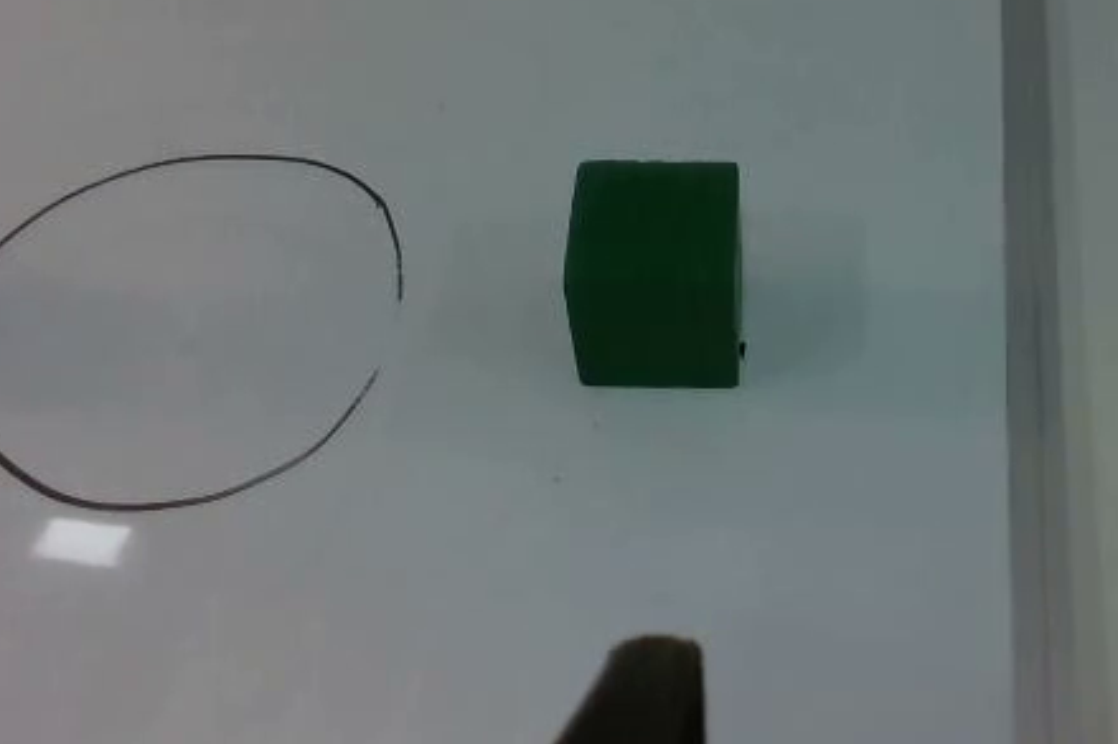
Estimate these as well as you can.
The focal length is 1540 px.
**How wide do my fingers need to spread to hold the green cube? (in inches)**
1.9 inches.

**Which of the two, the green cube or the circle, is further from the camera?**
The circle.

